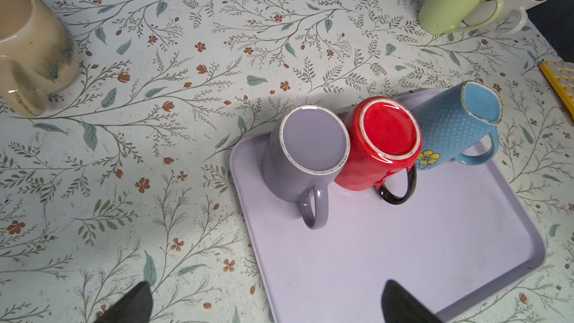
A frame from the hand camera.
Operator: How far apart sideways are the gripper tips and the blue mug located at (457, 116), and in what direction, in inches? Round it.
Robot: Should be 8 inches to the right.
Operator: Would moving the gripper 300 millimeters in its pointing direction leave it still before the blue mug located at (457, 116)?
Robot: No.
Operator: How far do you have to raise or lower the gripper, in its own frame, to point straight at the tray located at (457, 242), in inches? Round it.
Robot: You'd move 6 inches down.
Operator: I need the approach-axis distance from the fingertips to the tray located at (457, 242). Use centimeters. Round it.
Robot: 17 centimeters ahead.
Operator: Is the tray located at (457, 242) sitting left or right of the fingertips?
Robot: The answer is right.
